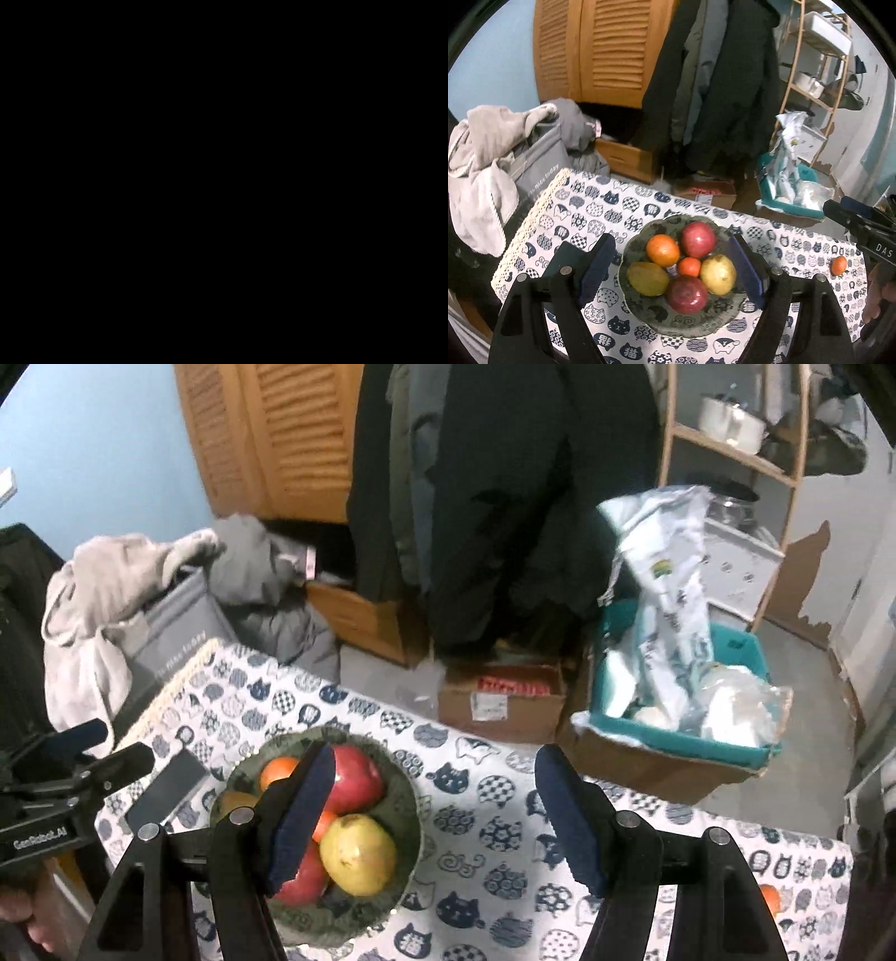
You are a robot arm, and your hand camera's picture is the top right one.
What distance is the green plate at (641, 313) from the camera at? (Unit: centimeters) 25.1
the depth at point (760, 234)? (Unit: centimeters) 36.4
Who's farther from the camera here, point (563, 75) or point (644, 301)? point (563, 75)
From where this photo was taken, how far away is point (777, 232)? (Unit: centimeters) 37.6
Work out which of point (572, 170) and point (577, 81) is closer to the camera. point (572, 170)
